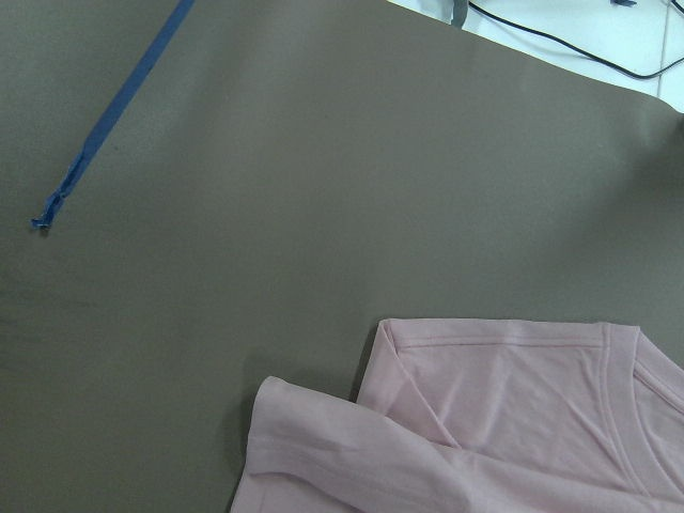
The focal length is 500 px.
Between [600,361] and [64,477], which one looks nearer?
[64,477]

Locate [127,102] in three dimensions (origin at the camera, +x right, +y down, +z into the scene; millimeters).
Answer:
(-134, -98, 311)

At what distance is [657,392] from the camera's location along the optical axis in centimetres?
29.0

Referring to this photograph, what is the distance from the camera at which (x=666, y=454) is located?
278 mm

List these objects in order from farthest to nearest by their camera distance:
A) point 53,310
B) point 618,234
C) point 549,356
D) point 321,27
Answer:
1. point 321,27
2. point 618,234
3. point 549,356
4. point 53,310

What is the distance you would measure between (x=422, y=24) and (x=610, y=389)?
0.28 m

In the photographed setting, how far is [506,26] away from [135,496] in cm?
53.6

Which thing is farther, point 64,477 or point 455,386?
point 455,386

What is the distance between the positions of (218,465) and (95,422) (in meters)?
0.06

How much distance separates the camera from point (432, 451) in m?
0.26

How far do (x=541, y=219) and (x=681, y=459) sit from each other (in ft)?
0.52

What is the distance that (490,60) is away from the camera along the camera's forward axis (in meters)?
0.36

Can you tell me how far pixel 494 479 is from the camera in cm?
26.1

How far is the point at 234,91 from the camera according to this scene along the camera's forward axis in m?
0.32

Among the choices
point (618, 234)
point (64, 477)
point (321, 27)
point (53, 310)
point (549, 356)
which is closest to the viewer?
point (64, 477)

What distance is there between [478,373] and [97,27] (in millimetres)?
326

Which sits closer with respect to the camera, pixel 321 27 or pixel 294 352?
pixel 294 352

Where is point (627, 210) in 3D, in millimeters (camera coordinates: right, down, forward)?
(192, -33, 334)

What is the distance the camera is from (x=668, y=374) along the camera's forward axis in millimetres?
295

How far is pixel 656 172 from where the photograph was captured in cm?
34.8

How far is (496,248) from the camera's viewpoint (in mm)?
310

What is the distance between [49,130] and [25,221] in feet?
0.20

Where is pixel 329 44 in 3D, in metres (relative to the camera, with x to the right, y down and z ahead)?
(-0.009, -0.151, 0.348)
